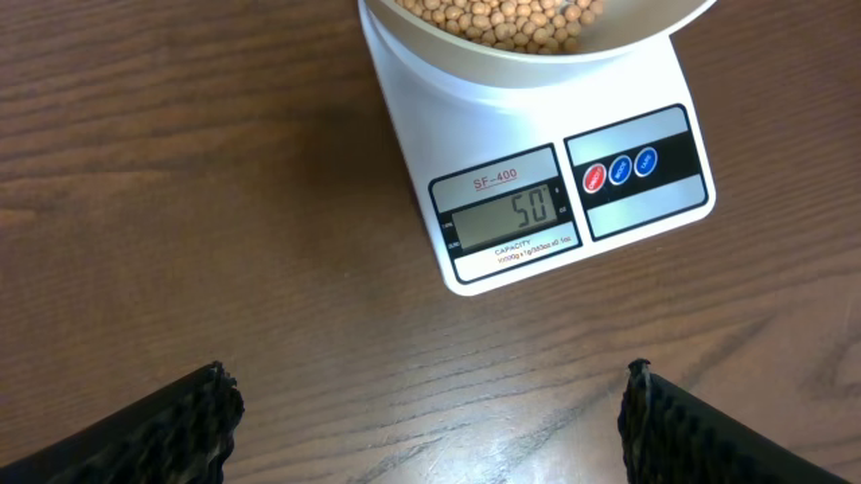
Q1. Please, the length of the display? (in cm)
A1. 5.1

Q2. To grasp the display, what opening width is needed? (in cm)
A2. 2.0

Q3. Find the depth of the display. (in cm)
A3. 22.1

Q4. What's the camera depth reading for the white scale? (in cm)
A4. 22.2

